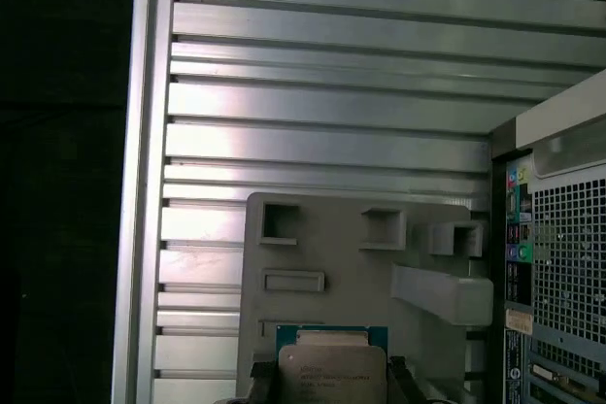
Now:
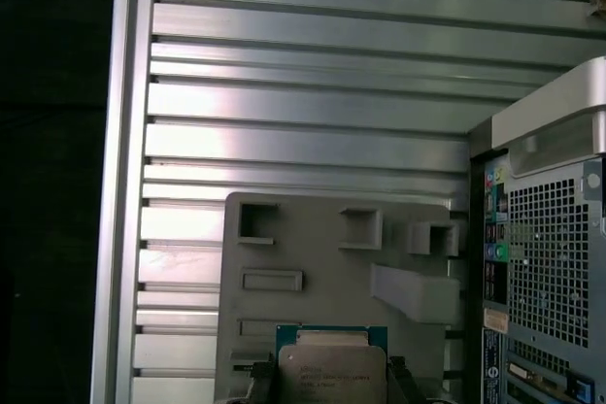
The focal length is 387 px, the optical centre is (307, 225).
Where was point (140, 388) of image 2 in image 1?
[160, 390]
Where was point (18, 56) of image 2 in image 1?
[26, 57]
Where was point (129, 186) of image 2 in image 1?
[149, 187]
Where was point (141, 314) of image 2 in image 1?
[161, 315]
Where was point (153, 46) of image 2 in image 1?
[174, 45]
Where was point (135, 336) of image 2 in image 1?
[156, 337]
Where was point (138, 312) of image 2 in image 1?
[158, 313]
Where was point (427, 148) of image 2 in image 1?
[448, 148]
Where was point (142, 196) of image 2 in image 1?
[162, 196]
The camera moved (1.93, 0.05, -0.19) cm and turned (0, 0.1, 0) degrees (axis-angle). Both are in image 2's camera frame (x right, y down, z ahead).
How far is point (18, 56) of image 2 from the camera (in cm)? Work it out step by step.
Match in image 1: (26, 57)
Lens distortion: small
Corrected for the turn = (26, 57) rotated by (0, -0.1, 0) degrees = (25, 57)
Disparity in x = 25 - 18 = 7 px, too small to triangulate
Estimated depth ≈ 115.2 cm
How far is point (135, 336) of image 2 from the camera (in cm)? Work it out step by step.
Match in image 1: (156, 337)
Lens distortion: small
Corrected for the turn = (156, 337) rotated by (0, -0.1, 0) degrees = (155, 337)
Disparity in x = 155 - 135 = 20 px
Pixels from centre = 155 - 307 = -152 px
Depth = (focal length × move right - pixels from centre × move ahead) / disparity = (387 × 1.93 - (-152) × (-0.19)) / 20 = (746.91 - 28.88) / 20 = 718.03 / 20 = 35.9 cm
